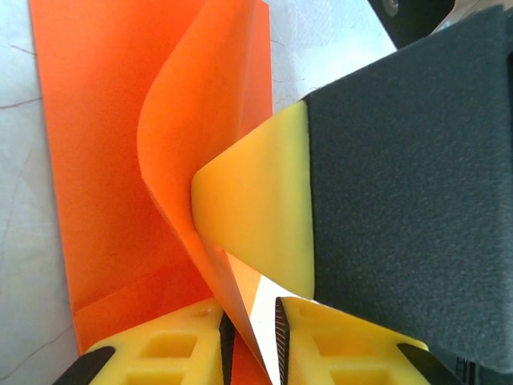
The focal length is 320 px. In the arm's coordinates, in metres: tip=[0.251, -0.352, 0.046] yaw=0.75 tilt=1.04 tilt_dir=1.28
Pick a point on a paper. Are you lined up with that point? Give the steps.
Paper: pixel (104, 160)
Going straight down, the gripper lands at: (190, 296)
Offset right in the picture ≈ -0.031 m
Offset up in the picture ≈ 0.043 m
Picture right, in the arm's axes = (cos(yaw), sin(yaw)) = (cos(0.75), sin(0.75)) = (0.732, 0.682)
Picture up, in the arm's axes = (-sin(yaw), cos(yaw)) = (-0.682, 0.732)
Move = offset right × picture right + offset up × picture up = -0.031 × (0.732, 0.682) + 0.043 × (-0.682, 0.732) = (-0.052, 0.010) m
New position = tip + move = (0.251, -0.352) + (-0.052, 0.010) = (0.199, -0.342) m
Distance to move = √((-0.052)² + 0.010²) = 0.053 m
Lined up (within 0.02 m)? 0.053 ≥ 0.02, so no
